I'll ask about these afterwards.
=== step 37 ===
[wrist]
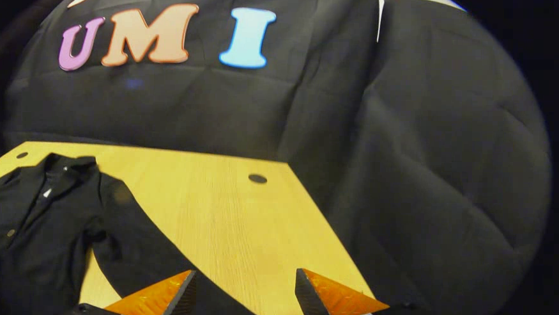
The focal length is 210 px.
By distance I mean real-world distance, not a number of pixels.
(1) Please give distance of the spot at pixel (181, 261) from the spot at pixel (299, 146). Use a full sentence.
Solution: A straight line from the spot at pixel (181, 261) to the spot at pixel (299, 146) would be 0.638 metres long.
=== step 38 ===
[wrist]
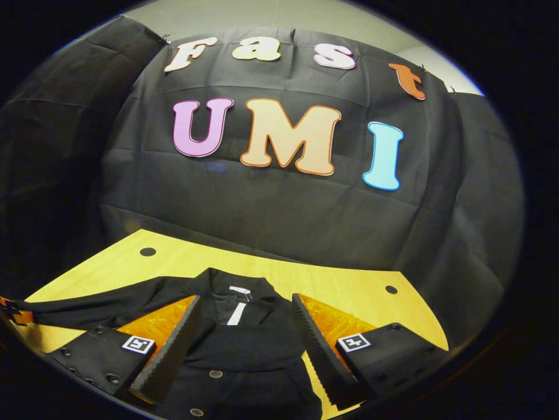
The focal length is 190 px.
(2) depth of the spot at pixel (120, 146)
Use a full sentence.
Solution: From the lens, the spot at pixel (120, 146) is about 0.708 metres away.
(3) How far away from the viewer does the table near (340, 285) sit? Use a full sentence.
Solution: Relative to the camera, the table near (340, 285) sits at a depth of 0.546 metres.
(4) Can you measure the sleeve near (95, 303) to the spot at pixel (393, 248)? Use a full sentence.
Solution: The estimated distance from the spot at pixel (393, 248) to the sleeve near (95, 303) is 1.015 metres.
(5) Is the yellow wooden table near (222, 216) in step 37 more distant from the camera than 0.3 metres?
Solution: Yes
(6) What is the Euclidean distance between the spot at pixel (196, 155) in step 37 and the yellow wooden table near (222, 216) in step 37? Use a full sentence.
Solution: distance from the spot at pixel (196, 155) in step 37 to the yellow wooden table near (222, 216) in step 37 is roughly 0.344 metres
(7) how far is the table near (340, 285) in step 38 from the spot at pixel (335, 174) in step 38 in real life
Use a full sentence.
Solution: The real-world distance between the spot at pixel (335, 174) in step 38 and the table near (340, 285) in step 38 is approximately 0.446 metres.
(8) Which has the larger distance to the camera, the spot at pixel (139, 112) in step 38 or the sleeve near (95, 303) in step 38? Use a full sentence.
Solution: Of the two, the spot at pixel (139, 112) in step 38 and the sleeve near (95, 303) in step 38, the farther is the spot at pixel (139, 112) in step 38.
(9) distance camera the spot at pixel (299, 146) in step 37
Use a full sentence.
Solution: Measured from the camera, the spot at pixel (299, 146) in step 37 is 0.803 metres away.
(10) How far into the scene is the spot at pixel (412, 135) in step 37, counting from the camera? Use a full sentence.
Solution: The spot at pixel (412, 135) in step 37 lies at roughly 0.588 metres from the camera.
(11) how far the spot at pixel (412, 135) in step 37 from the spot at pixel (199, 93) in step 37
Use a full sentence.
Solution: Measured point to point, the spot at pixel (412, 135) in step 37 and the spot at pixel (199, 93) in step 37 are 0.727 metres apart.
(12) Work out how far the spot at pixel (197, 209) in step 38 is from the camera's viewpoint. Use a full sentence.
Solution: The estimated depth of the spot at pixel (197, 209) in step 38 from the camera is 0.771 metres.
